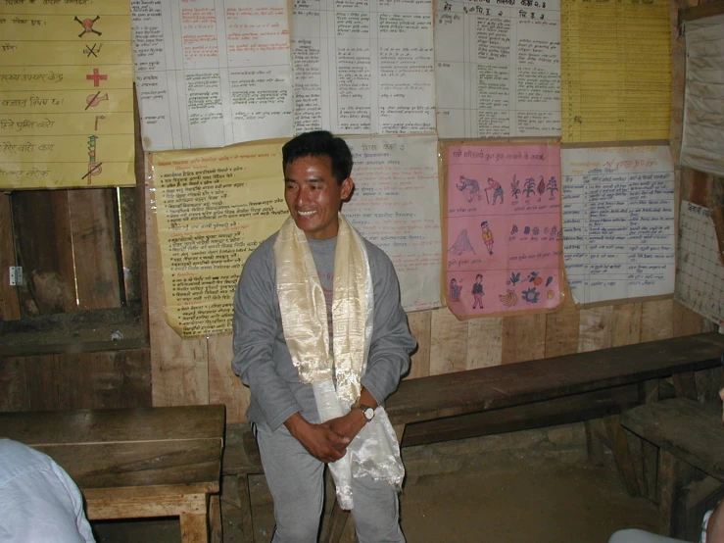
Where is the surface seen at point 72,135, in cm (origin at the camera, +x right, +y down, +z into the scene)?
(-122, -57, 245)

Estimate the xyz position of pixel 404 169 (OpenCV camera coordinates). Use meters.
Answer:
(0.21, -0.51, 2.88)

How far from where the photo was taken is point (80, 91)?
8.02 ft

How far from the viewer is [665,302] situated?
11.5 ft

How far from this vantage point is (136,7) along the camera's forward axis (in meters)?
2.45

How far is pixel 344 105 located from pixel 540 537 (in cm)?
241

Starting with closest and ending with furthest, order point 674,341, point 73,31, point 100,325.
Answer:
point 73,31 → point 100,325 → point 674,341

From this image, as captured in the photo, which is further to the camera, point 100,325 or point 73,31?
point 100,325

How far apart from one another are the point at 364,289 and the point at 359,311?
0.09 metres

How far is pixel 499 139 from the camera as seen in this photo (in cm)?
303

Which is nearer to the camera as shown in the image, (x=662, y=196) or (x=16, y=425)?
(x=16, y=425)

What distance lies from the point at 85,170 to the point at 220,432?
1247mm

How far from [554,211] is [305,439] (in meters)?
1.89

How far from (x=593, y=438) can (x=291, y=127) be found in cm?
260

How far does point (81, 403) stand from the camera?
272cm

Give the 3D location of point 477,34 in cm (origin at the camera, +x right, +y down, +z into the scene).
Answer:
(58, -118, 290)

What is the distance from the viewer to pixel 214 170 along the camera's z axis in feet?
8.57

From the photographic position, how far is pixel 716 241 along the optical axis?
10.5 ft

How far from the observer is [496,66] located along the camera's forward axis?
2.97 metres

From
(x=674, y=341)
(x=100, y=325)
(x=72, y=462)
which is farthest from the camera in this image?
(x=674, y=341)

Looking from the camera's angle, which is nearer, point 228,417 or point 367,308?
point 367,308

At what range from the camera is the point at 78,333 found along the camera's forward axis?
281cm

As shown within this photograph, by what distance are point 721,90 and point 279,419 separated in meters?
2.78
